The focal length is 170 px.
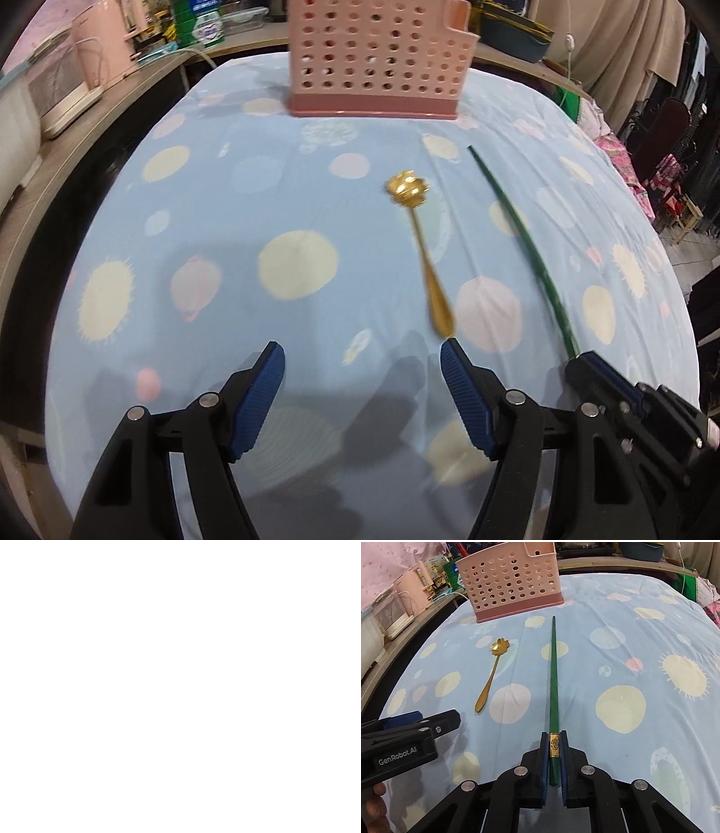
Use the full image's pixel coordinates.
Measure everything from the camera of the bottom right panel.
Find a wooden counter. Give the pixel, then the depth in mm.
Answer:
(631, 564), 454 mm

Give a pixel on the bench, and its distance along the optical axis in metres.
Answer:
(677,626), 0.187 metres

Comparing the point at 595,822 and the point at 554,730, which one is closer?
the point at 595,822

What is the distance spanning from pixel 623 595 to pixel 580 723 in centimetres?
29.3

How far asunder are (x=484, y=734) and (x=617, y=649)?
0.552 feet

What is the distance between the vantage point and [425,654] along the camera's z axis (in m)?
0.317

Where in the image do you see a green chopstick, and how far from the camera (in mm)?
[553,675], 169 mm

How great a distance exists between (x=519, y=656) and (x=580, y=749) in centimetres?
13.8

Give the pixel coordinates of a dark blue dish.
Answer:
(641, 547)

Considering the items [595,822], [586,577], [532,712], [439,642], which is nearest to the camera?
[595,822]

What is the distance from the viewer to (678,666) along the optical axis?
144 millimetres

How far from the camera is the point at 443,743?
156 mm

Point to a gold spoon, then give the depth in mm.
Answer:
[483,696], 180 mm

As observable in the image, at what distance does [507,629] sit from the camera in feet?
0.885

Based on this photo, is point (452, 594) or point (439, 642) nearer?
point (439, 642)

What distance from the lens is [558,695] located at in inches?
6.27

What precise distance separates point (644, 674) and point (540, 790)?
0.481 ft

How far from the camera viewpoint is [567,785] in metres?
0.067

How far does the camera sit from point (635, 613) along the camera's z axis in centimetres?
22.5

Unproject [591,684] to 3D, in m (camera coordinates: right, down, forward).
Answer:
(0.048, -0.003, 0.158)

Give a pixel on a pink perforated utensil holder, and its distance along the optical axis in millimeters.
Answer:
(512, 582), 263 millimeters

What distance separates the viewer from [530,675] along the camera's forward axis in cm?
18.6

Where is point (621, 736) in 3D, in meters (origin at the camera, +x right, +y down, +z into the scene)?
(0.063, 0.038, 0.119)
